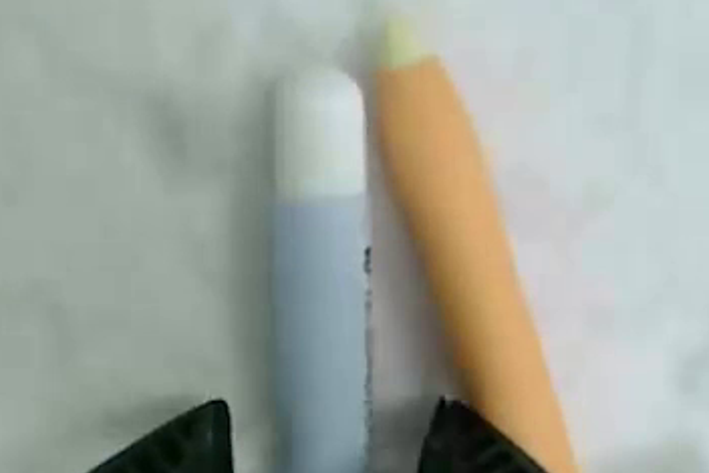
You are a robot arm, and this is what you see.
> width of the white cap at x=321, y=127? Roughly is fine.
1 centimeter
